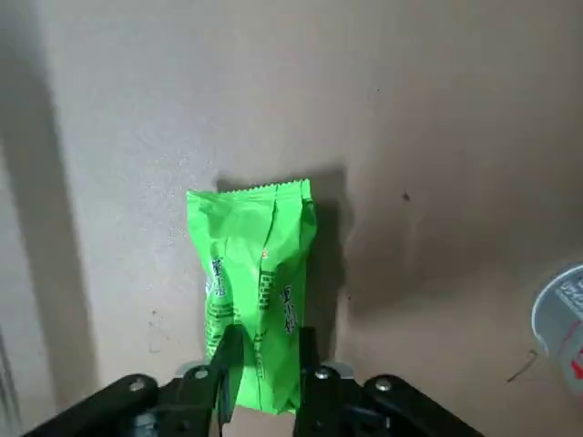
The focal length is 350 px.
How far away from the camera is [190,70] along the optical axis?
0.156 meters

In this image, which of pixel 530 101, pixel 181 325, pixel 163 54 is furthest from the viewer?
pixel 181 325

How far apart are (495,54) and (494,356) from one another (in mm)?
130

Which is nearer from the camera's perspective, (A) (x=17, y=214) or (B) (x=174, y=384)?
(B) (x=174, y=384)

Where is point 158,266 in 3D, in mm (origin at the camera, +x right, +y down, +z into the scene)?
(-74, 25, 193)

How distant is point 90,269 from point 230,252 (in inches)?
4.55

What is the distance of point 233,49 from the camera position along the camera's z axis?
0.149 meters

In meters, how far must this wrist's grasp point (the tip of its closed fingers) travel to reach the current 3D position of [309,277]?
0.036

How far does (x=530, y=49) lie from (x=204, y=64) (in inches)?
5.00

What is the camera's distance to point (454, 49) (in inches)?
5.12

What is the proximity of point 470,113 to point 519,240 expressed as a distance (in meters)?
0.056

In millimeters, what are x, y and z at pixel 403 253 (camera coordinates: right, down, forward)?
(49, 15, 157)

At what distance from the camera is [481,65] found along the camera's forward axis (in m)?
0.129

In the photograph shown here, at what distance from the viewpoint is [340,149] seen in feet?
0.494

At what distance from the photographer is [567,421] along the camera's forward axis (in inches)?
6.39

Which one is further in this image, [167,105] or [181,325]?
[181,325]

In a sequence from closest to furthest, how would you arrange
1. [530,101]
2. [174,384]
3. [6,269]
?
1. [174,384]
2. [530,101]
3. [6,269]

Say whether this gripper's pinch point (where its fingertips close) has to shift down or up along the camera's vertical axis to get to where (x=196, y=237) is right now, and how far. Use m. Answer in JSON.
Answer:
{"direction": "up", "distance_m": 0.047}

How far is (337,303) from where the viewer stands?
173 mm

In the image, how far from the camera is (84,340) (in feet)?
0.741

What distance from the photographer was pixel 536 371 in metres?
0.159

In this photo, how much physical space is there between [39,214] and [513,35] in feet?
0.808

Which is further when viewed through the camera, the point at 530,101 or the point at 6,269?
the point at 6,269

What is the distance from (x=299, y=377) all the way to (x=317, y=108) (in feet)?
0.399

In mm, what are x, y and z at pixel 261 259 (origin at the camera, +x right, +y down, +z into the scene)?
(-12, 15, 136)

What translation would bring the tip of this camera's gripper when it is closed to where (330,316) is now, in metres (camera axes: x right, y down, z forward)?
(0.027, -0.007, 0.020)

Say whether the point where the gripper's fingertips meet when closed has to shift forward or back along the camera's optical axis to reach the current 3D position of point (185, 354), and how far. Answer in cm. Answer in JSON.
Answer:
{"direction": "forward", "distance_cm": 5.2}
